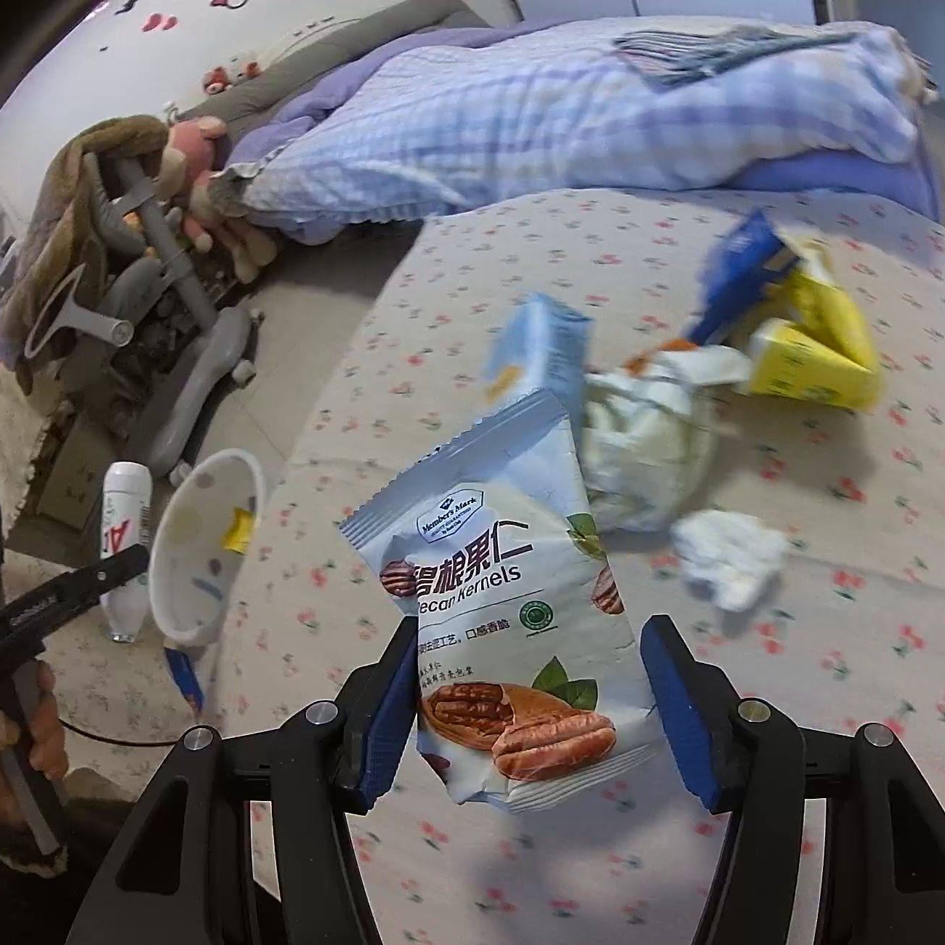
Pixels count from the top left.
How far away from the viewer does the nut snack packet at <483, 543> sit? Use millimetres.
111 millimeters.

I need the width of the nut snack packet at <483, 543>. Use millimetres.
49 millimeters.

